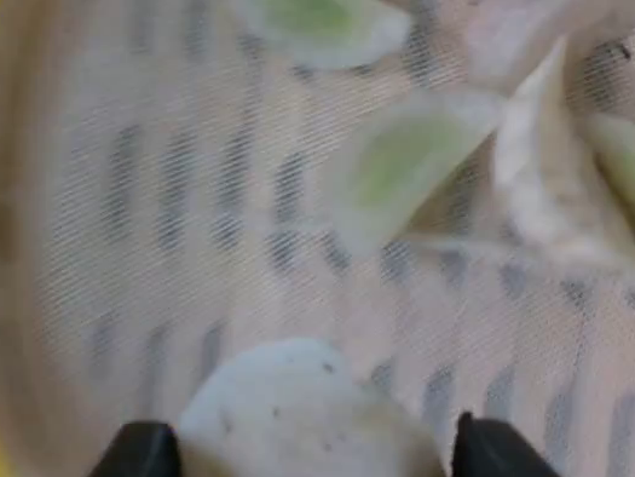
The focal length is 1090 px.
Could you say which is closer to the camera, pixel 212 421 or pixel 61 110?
pixel 212 421

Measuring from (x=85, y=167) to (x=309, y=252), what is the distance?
2.17 inches

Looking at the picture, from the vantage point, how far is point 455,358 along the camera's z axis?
24.5 cm

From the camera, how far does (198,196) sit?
25.4 centimetres

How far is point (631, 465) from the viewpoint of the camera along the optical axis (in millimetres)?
243

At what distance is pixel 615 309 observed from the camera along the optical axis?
0.800 feet

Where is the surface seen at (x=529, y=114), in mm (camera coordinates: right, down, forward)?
(45, -26, 234)

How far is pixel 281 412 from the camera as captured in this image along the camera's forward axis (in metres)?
0.109

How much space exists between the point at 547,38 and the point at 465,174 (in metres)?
0.034

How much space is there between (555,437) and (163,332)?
0.091 m

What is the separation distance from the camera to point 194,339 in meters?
0.253

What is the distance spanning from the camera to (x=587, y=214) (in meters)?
0.233

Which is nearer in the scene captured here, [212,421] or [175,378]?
[212,421]

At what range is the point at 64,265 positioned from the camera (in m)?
0.248

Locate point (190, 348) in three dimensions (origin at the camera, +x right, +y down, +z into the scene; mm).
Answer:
(-29, 25, 253)

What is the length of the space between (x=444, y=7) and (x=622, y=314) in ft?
0.256

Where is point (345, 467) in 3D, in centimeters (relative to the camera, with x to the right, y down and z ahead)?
(0.3, 2.2, 10.6)

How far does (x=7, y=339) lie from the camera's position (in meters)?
0.233

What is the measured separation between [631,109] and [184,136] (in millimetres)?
100

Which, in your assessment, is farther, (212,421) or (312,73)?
(312,73)

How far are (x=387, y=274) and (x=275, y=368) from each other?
13.8 cm
